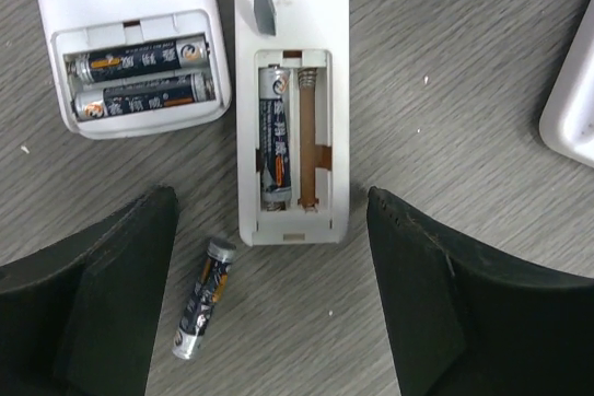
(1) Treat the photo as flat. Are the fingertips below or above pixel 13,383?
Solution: above
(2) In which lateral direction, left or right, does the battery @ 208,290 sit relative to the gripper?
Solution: left
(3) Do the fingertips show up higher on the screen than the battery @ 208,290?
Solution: yes
